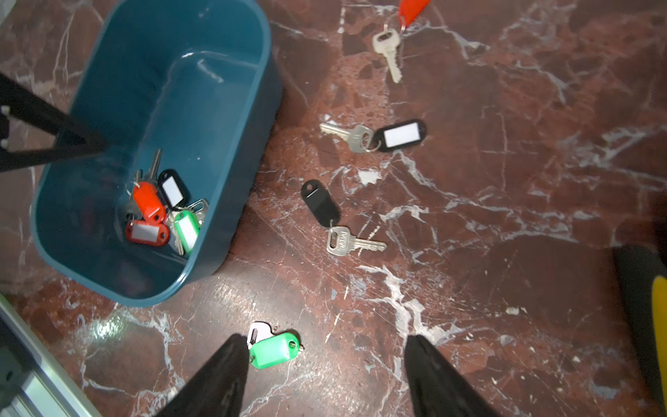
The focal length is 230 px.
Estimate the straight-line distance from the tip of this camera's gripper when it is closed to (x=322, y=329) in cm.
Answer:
12.8

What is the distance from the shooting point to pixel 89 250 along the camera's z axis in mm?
216

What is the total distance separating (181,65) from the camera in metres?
0.260

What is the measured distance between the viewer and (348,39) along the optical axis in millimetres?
241

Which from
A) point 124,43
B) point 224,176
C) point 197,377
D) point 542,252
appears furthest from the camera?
point 124,43

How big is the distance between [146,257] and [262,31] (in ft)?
0.748

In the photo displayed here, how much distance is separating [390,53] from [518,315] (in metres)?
0.245

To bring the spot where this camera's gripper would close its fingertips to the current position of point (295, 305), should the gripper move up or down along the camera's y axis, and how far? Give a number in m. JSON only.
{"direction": "down", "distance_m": 0.032}

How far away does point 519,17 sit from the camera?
216mm

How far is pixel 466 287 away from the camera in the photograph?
0.650 feet

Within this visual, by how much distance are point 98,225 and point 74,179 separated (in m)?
0.046

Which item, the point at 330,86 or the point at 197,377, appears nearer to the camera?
the point at 197,377

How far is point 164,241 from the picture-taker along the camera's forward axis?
24.2cm

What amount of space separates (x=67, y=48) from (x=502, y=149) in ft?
1.701

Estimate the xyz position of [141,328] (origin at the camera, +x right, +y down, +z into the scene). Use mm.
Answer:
(-189, 113, 240)

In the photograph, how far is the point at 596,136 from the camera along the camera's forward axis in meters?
0.196

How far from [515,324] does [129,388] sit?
363 mm

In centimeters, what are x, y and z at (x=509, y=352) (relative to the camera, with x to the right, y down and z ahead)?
(14.8, 10.7, 18.8)

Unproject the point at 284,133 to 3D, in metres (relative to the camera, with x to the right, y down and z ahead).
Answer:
(-0.042, -0.074, 0.240)

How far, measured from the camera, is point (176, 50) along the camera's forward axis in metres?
0.253

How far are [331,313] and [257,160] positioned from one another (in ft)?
0.490

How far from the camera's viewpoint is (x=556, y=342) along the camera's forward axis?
184mm

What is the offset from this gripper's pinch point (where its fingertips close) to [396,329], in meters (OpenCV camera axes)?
(0.061, 0.046, 0.108)

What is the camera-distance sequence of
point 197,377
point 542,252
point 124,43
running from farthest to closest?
point 124,43, point 542,252, point 197,377

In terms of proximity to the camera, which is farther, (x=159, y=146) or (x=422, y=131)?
(x=159, y=146)

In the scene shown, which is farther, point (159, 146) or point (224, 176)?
point (159, 146)

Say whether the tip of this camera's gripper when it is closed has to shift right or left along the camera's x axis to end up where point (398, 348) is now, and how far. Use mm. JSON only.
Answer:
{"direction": "right", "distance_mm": 62}
